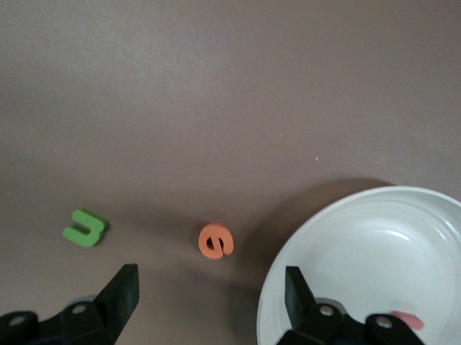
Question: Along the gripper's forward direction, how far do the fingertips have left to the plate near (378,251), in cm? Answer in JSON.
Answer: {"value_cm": 5.4}

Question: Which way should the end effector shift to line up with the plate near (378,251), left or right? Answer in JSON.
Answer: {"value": "right"}

